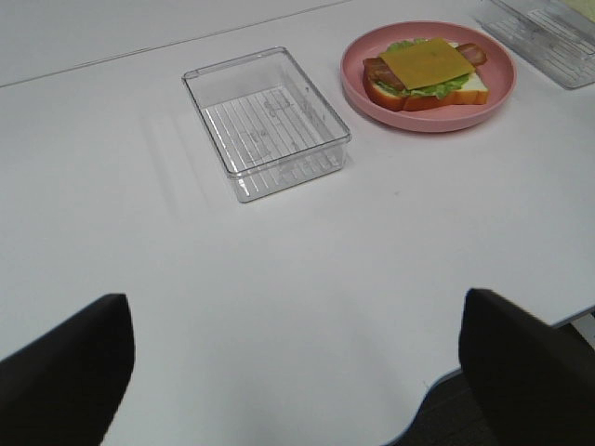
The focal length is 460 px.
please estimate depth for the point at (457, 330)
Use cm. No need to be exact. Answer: roughly 37 centimetres
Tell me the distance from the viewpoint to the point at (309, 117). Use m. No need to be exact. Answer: roughly 0.56 metres
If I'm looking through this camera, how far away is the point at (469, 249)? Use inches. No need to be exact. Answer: roughly 17 inches
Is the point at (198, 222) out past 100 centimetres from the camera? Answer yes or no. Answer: no
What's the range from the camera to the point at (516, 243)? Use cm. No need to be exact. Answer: roughly 43 centimetres
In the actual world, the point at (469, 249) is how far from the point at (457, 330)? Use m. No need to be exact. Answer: roughly 0.08 metres
